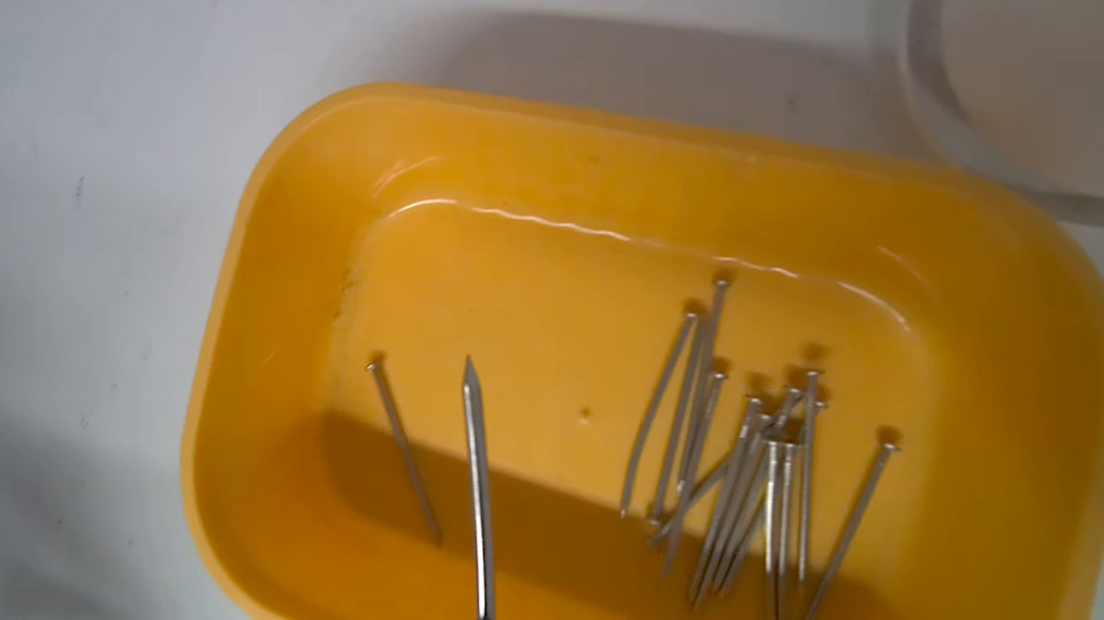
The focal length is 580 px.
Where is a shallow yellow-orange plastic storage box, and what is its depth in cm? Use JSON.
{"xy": [447, 228], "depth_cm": 23.7}
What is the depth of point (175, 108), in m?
0.28
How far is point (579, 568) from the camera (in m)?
0.22
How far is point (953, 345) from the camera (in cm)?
18.6
